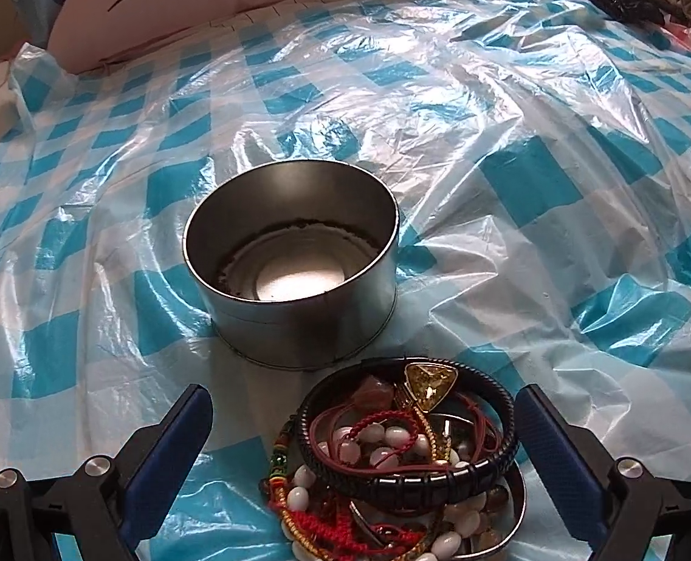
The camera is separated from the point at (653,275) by 0.166 meters.
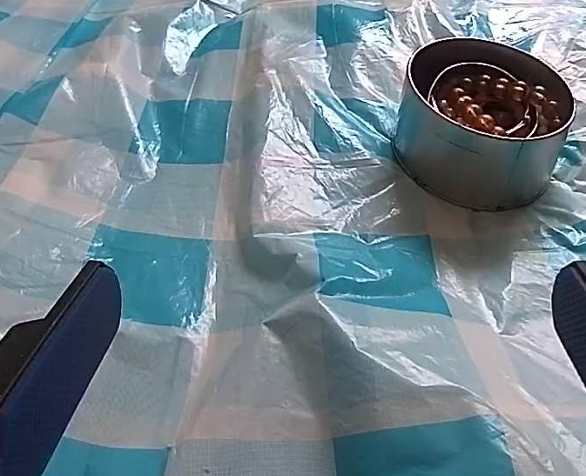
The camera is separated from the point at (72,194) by 0.258 meters.
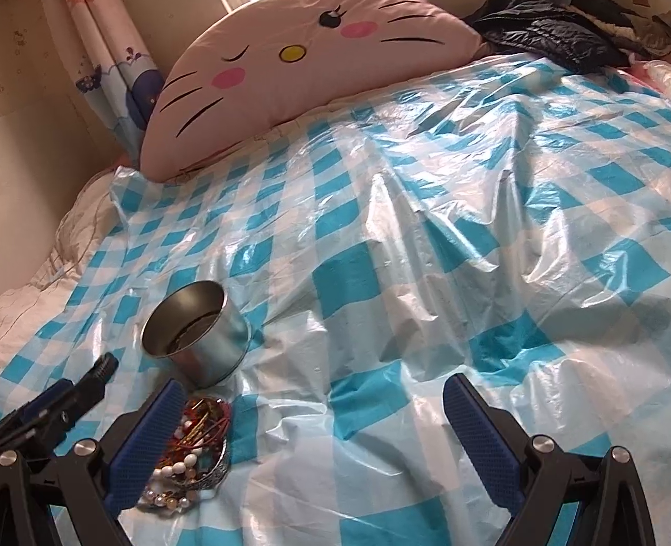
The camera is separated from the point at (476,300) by 0.211 meters.
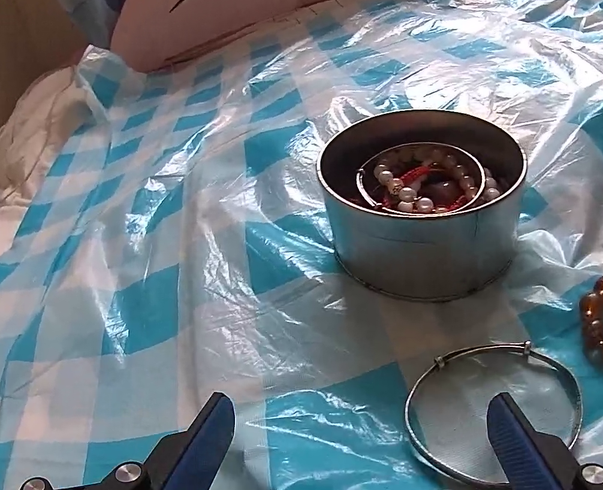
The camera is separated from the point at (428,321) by 0.147 meters.
